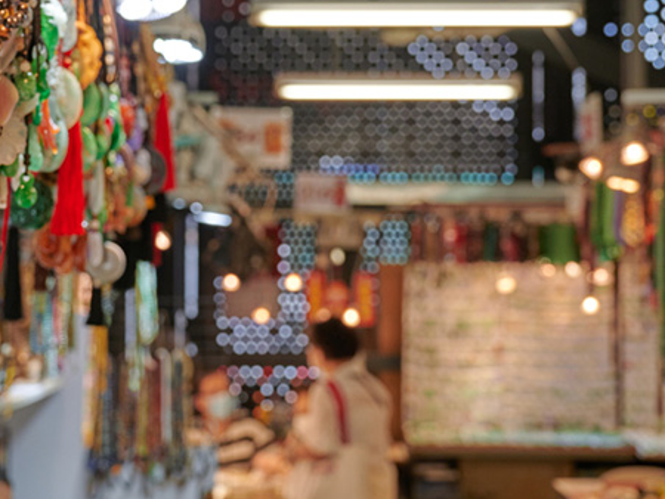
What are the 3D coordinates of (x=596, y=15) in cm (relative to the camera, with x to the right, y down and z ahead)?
(202, -181, 1111)

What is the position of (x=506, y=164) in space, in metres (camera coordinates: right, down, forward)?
(1.35, -0.67, 11.28)

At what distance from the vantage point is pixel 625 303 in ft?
36.9

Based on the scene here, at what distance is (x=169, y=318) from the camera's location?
7.29 m

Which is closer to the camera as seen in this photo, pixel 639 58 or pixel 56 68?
pixel 56 68

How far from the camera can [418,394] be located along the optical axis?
11250mm

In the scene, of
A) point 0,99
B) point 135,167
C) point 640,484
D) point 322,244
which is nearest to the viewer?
point 0,99

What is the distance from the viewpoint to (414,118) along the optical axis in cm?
1131

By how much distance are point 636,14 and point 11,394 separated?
511 cm

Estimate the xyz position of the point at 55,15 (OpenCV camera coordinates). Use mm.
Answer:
(-442, -375, 2223)

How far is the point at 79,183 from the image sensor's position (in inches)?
95.8

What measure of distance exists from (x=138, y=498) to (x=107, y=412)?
0.50 meters

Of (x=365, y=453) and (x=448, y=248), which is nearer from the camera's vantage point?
(x=365, y=453)

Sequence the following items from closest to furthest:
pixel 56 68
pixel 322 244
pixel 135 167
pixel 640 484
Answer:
pixel 56 68 < pixel 135 167 < pixel 640 484 < pixel 322 244

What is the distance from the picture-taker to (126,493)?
6.69 metres

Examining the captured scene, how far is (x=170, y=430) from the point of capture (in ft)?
22.1

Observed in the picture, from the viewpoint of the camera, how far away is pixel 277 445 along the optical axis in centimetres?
896

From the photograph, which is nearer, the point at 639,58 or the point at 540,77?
the point at 639,58

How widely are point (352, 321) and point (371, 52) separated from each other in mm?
2114

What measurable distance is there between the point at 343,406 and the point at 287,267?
386 cm

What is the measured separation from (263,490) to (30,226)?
18.5 feet

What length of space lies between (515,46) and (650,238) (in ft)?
14.0

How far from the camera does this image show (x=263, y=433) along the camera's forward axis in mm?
8968
